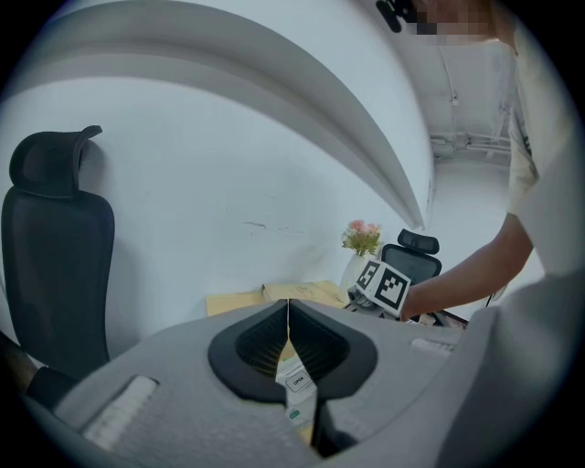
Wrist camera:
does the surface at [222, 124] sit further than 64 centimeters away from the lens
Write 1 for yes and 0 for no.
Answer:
0
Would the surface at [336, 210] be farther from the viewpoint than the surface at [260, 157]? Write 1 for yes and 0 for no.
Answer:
1
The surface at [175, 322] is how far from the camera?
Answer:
Roughly 34 centimeters
